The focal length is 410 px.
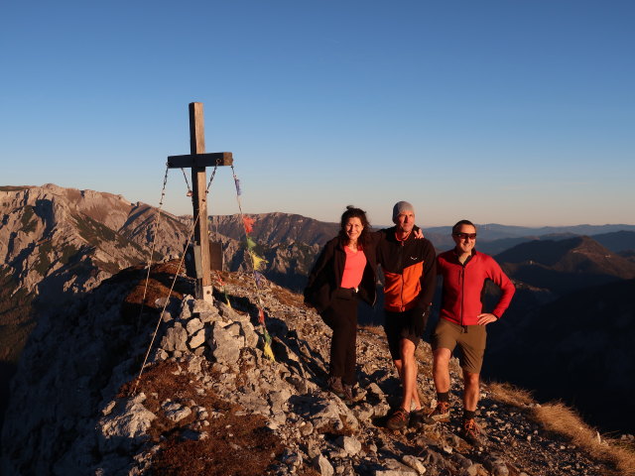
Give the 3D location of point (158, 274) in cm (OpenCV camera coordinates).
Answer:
(-629, 143, 1625)

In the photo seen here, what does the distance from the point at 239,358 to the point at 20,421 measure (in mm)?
11289

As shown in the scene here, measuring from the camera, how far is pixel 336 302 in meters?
8.73

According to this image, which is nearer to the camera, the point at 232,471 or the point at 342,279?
the point at 232,471

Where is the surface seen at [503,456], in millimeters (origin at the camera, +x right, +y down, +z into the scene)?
(4023, 4731, 8898)

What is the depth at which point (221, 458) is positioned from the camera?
643 cm

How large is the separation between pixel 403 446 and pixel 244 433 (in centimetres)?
325

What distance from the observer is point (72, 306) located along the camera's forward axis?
16.5m

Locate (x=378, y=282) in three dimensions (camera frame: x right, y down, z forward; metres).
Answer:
(1.35, 0.97, 9.08)

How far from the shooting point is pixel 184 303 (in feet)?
34.1

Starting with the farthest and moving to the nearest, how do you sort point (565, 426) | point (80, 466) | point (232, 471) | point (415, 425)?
point (565, 426)
point (415, 425)
point (80, 466)
point (232, 471)

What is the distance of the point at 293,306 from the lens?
19375 millimetres

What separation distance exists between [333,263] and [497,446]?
5805 millimetres

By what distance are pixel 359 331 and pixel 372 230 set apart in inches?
463

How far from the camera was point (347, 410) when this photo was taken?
8.85 m

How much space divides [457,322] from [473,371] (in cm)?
111

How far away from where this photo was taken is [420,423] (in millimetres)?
8867

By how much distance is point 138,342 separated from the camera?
1097cm

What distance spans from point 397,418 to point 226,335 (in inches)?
166

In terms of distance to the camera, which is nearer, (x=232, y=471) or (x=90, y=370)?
(x=232, y=471)

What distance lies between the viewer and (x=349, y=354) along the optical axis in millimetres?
9297

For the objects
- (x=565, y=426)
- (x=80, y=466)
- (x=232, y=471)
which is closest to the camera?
(x=232, y=471)

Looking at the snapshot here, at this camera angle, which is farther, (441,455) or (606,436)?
(606,436)
